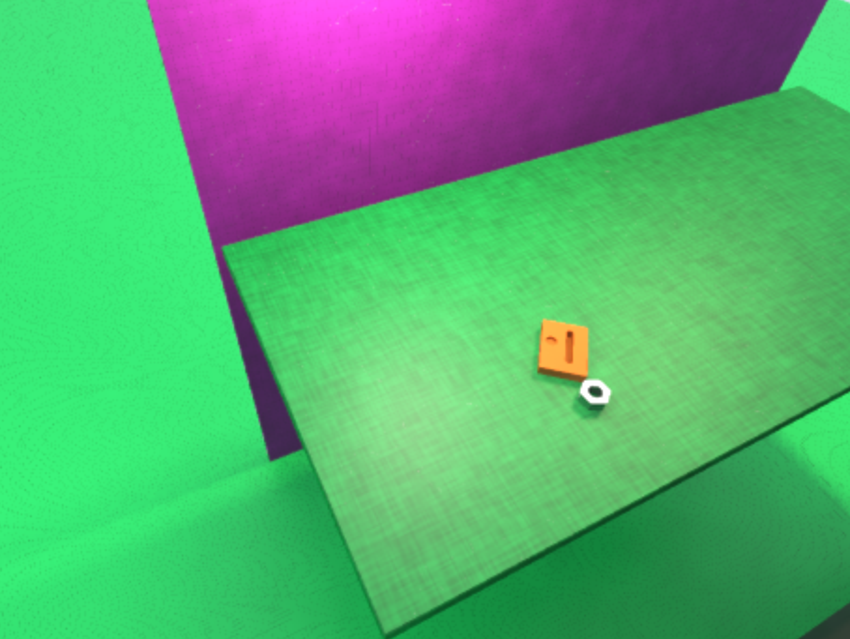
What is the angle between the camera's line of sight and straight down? Roughly 41°.
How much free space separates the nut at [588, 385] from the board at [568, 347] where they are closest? Roughly 0.4 in.
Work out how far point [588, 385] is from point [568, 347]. Roughly 3.4 in.
